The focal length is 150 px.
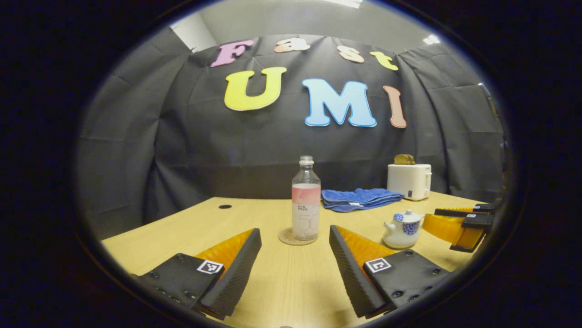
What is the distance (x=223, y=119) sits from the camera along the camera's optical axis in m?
0.685

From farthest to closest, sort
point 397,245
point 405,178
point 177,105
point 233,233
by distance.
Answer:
point 177,105 → point 405,178 → point 233,233 → point 397,245

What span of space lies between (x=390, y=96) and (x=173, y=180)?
1488 mm

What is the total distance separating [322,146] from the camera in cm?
70.6

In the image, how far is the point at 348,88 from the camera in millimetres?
682

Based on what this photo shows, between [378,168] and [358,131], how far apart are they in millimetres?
258

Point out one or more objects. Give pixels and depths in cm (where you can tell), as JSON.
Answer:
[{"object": "round woven coaster", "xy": [285, 238], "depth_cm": 32.0}, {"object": "clear water bottle", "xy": [305, 200]}]

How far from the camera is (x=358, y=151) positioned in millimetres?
704

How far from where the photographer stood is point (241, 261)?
0.079 m

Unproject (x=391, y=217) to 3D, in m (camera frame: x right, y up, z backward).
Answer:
(0.326, -0.188, -0.365)

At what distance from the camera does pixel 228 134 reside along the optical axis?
0.691m

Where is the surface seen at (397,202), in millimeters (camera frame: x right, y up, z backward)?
(464, -183, -495)

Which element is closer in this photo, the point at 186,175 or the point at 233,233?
the point at 233,233

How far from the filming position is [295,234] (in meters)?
0.313

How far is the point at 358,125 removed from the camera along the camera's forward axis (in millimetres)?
691

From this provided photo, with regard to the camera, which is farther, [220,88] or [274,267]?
[220,88]

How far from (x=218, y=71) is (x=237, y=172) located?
0.775 m

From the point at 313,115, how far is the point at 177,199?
967mm
